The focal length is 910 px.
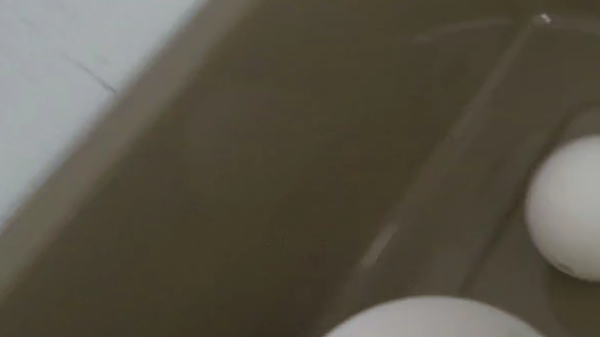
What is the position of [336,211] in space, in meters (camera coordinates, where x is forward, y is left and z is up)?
(0.282, -0.011, -0.013)

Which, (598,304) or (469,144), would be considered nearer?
(598,304)

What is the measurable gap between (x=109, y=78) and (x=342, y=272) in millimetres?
96

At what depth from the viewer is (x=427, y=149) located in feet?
1.01

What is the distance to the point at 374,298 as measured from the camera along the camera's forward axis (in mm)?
283

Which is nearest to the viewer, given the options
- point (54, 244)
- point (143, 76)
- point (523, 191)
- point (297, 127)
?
point (54, 244)

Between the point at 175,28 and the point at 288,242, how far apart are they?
0.07 meters

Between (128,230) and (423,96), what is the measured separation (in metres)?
0.12

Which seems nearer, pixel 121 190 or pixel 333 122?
pixel 121 190

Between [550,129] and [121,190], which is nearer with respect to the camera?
[121,190]

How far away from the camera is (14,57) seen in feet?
0.71

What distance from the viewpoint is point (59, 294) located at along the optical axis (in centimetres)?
21.6

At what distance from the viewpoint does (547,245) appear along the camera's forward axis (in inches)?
9.69

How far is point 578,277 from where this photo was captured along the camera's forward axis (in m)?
0.25

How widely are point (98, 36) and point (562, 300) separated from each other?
0.474 feet

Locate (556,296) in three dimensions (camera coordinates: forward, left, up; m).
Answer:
(0.260, -0.075, -0.037)

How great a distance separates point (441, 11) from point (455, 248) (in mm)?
78

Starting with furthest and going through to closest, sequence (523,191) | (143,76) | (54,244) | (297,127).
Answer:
(523,191) → (297,127) → (143,76) → (54,244)

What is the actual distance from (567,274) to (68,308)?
0.14m

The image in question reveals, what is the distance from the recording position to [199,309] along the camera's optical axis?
0.25m

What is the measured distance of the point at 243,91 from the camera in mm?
245

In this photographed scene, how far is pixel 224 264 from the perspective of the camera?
0.824 ft

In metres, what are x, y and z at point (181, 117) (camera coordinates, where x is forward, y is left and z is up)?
(0.232, 0.029, 0.012)
